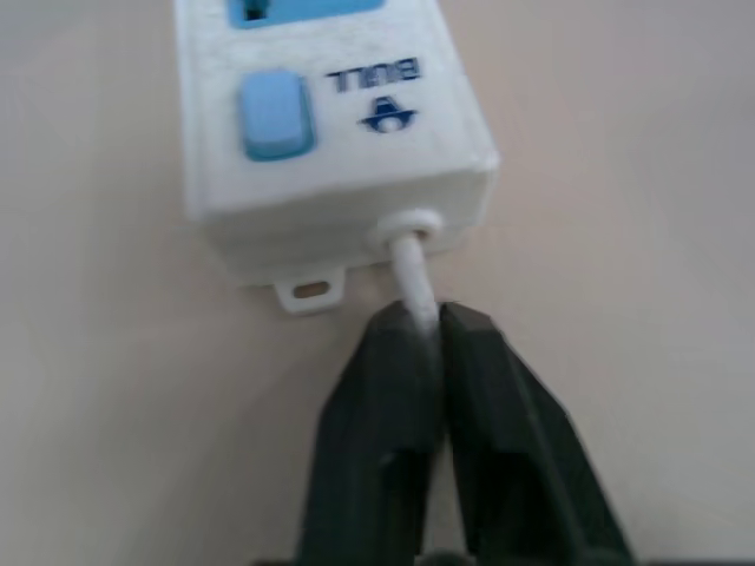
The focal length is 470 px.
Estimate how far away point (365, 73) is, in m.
0.10
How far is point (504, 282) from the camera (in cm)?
11.8
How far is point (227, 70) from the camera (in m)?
0.10
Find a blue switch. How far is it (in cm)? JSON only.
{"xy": [276, 109], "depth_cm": 9.0}
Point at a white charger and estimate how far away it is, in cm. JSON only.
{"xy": [339, 146], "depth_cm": 8.9}
